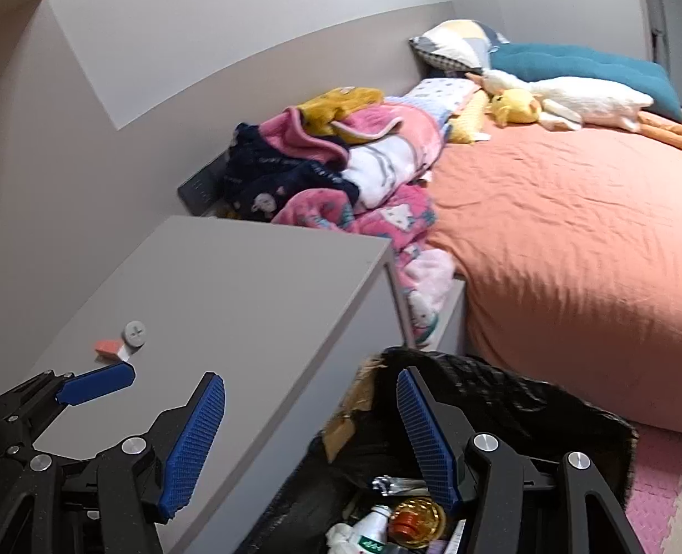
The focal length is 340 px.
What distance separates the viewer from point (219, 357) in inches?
12.61

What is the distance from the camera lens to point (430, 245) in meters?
0.75

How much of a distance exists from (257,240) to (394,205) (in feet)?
1.25

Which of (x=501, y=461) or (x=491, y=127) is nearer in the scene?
(x=501, y=461)

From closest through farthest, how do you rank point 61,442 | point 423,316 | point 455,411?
1. point 455,411
2. point 61,442
3. point 423,316

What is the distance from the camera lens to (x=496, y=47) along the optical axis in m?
1.38

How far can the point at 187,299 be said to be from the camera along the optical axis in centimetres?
40.8

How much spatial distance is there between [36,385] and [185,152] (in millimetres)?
608

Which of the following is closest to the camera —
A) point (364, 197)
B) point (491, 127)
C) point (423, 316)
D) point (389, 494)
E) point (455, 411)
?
point (455, 411)

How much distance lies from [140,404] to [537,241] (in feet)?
2.62

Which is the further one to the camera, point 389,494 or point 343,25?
point 343,25

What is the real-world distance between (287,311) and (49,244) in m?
0.47

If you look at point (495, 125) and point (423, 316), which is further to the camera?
point (495, 125)

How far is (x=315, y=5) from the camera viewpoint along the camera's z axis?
826 millimetres

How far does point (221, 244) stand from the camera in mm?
480

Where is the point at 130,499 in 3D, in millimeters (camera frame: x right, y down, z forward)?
(-42, 46, 48)

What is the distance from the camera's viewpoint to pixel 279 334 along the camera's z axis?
322 mm

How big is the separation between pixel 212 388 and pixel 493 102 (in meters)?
1.44

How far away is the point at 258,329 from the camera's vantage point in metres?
0.33

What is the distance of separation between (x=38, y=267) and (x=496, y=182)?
1.09 metres

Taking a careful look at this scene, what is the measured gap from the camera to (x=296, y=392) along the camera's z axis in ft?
0.92

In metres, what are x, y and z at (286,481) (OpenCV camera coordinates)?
(-0.051, 0.206, 0.297)

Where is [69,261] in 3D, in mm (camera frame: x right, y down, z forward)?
(-488, -35, 473)
